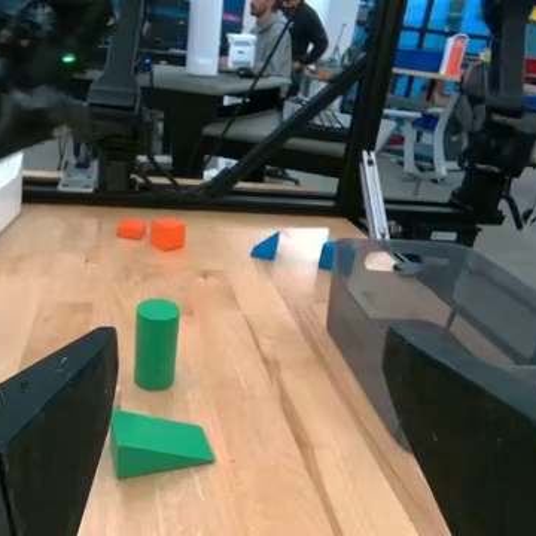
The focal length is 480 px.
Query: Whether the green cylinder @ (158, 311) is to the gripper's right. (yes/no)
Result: No.
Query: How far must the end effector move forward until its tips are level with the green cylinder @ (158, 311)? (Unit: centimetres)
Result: 20.3 cm in the pointing direction.
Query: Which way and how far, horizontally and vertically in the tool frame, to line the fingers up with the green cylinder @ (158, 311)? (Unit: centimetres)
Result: It's 4.1 cm left and 8.2 cm down.
